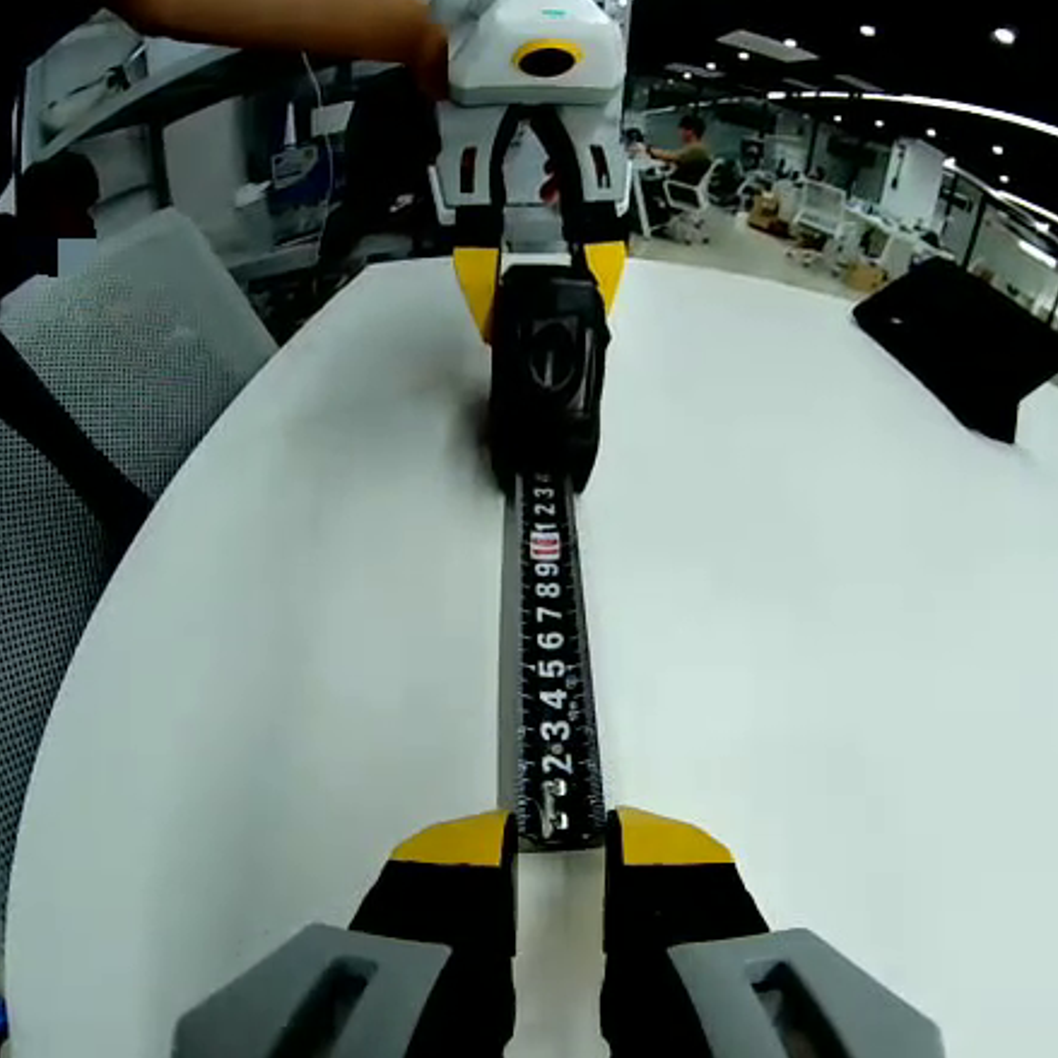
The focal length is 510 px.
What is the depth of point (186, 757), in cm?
12.7
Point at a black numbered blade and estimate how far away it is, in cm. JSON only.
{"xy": [560, 789], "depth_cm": 12.6}
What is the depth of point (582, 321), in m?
0.19
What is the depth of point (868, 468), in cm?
25.8
